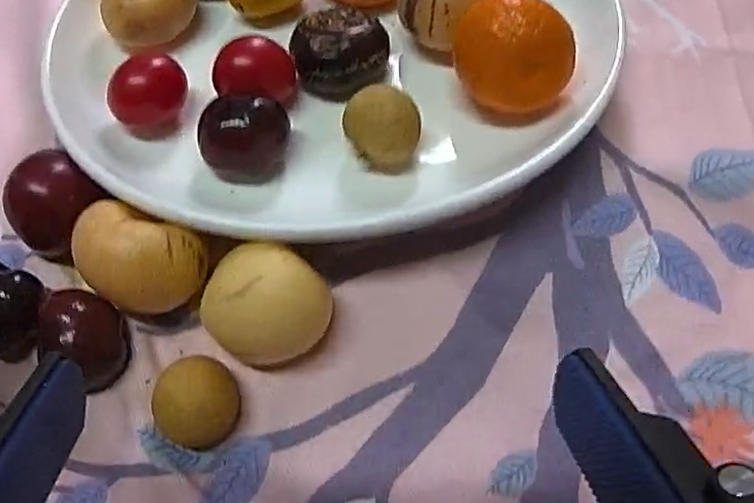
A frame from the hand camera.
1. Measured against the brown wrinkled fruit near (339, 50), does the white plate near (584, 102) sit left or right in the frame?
Right
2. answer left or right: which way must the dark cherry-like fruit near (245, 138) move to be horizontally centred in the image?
Right
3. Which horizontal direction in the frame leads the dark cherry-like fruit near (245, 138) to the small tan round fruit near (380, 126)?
Right
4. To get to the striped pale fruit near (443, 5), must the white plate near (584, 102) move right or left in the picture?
Left
